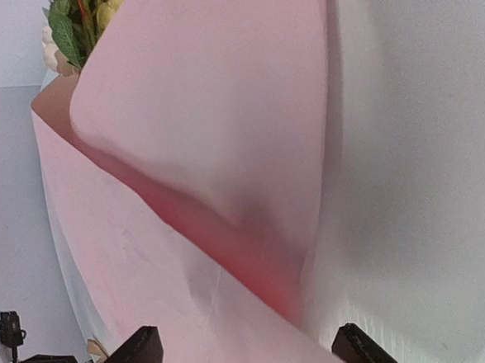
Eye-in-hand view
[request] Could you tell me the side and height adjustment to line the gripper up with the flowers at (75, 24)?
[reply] Left by 10.2 centimetres and up by 12.4 centimetres.
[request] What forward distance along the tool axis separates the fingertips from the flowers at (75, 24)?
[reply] Approximately 9.5 centimetres.
